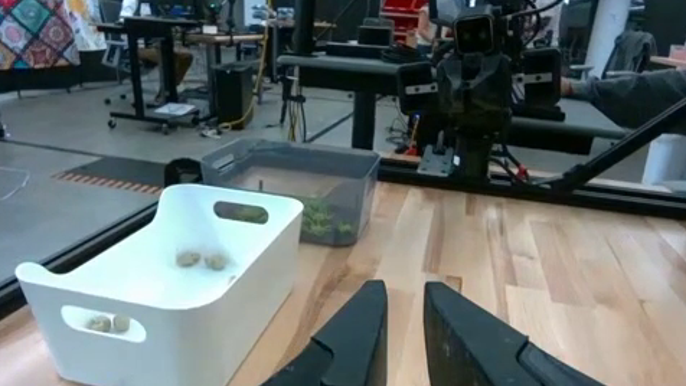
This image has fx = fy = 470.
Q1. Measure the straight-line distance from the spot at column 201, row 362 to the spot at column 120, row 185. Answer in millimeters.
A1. The distance is about 3187 millimeters.

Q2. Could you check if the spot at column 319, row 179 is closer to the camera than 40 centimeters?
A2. no

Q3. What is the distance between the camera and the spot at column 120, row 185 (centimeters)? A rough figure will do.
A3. 316 centimeters.

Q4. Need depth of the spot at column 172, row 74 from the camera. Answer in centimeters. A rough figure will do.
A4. The spot at column 172, row 74 sits about 460 centimeters away.

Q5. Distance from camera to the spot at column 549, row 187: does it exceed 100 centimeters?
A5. no

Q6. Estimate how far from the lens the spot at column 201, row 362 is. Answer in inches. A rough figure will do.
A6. Maybe 11 inches.

